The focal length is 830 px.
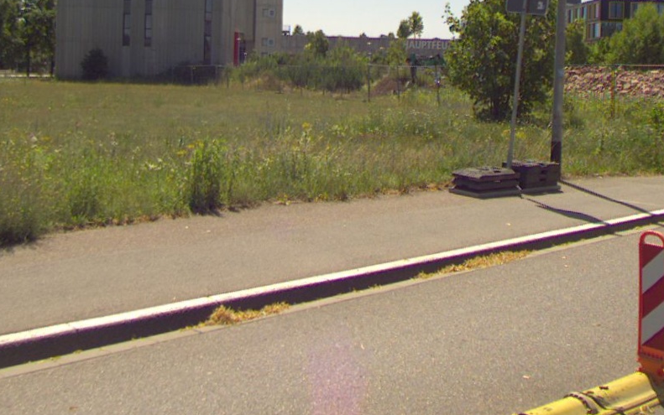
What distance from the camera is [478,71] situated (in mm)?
24453

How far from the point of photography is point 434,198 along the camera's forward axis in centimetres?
980

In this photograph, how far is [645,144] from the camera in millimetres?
15495

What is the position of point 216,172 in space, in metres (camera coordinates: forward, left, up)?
(8.50, 1.19, 0.35)

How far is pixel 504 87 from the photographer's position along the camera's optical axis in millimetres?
24336

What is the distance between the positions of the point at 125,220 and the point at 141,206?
0.37 m

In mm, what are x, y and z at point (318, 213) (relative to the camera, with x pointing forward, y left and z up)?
(8484, 146, -44)

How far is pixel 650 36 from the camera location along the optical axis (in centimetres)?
7772

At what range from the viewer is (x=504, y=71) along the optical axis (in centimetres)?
2479

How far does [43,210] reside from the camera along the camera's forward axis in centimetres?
691

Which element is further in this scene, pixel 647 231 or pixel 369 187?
pixel 369 187

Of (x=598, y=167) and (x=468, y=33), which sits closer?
(x=598, y=167)

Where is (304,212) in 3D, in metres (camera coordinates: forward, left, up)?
(8.43, 0.28, -0.04)

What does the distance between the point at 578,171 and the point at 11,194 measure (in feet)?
29.9

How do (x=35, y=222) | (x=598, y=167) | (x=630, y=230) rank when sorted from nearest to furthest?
1. (x=35, y=222)
2. (x=630, y=230)
3. (x=598, y=167)

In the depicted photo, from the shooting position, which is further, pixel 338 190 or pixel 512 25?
pixel 512 25

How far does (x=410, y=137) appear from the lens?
1749 centimetres

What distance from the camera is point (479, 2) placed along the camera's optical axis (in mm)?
23716

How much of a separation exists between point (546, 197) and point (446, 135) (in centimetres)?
728

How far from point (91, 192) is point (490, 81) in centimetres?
1703

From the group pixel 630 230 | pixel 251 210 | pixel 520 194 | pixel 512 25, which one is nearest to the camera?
pixel 251 210

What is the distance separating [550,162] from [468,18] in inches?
462

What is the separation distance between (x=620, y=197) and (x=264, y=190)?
15.2ft
